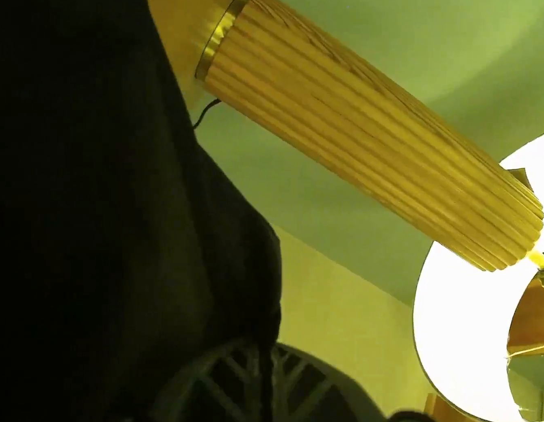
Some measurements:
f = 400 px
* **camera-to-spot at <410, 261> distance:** 1267 millimeters
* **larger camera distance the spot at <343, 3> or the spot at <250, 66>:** The spot at <343, 3>
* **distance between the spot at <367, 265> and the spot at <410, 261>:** 154 millimeters
